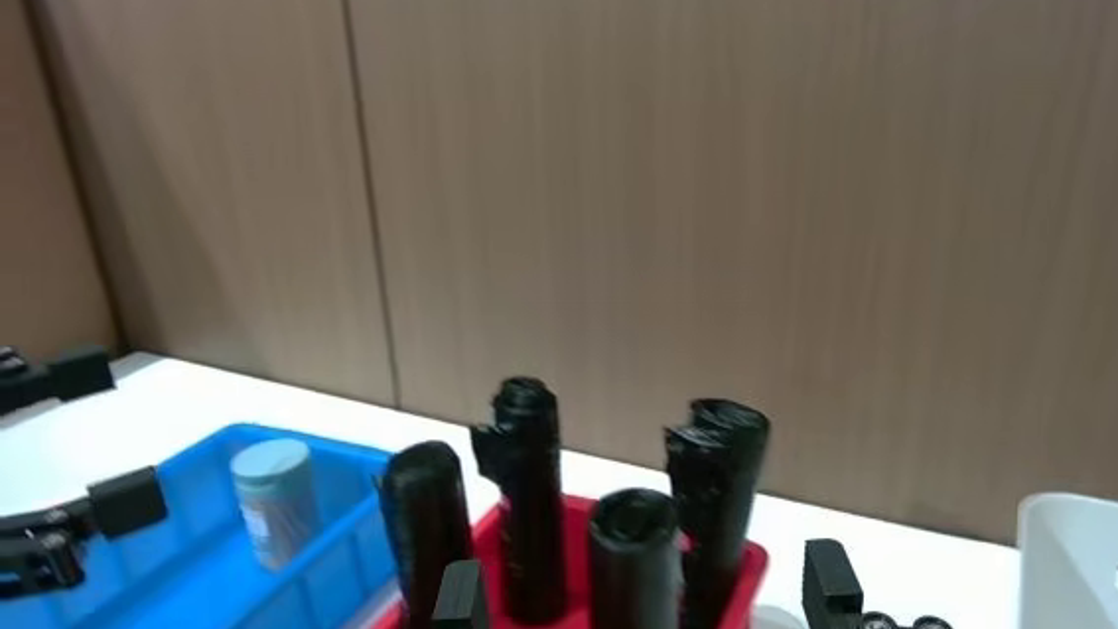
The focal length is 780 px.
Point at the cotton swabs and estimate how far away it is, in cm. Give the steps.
Location: (273, 497)
Edges: (242, 510), (313, 498)
Apparent size = sqrt((313 - 242)^2 + (510 - 498)^2) = 72 px
Actual size ≈ 4.6 cm
Distance from the camera = focal length * actual size / apparent size = 780 * 4.6 / 72 = 49.8 cm
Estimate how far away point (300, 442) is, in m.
0.540
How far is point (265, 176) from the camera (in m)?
0.732
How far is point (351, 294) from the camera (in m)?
0.738
